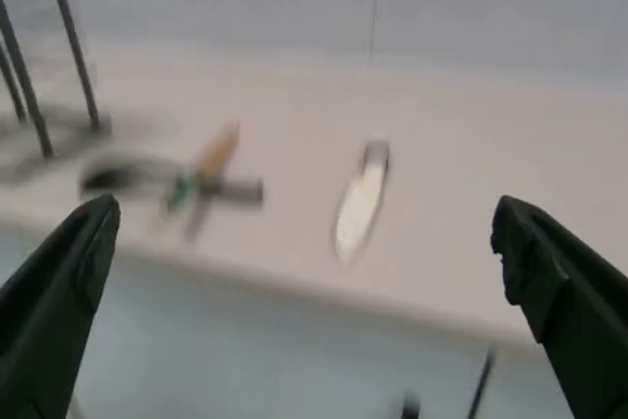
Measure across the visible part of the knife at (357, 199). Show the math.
True size ≈ 3.3 cm
Endpoints: (345, 194), (379, 208)
Size in pixels = sqrt((379 - 345)^2 + (208 - 194)^2) = 37 px
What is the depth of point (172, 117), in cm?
62.5
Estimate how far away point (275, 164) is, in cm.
49.8
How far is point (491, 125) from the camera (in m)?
0.598
